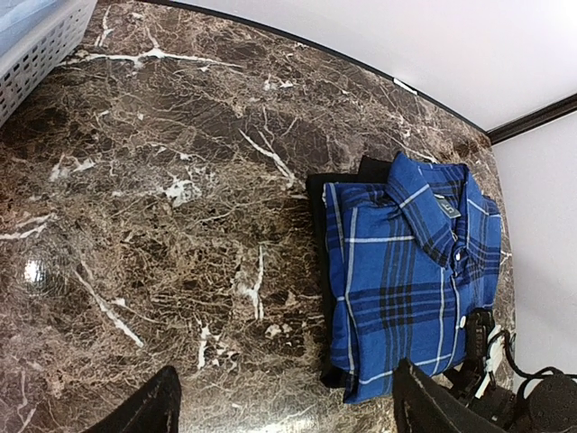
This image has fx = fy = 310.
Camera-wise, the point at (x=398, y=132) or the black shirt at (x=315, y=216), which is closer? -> black shirt at (x=315, y=216)
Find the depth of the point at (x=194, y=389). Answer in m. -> 0.239
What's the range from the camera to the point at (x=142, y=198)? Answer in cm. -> 25.6
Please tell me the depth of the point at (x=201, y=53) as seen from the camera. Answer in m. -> 0.314
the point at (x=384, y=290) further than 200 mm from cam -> yes
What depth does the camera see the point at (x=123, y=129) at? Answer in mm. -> 259
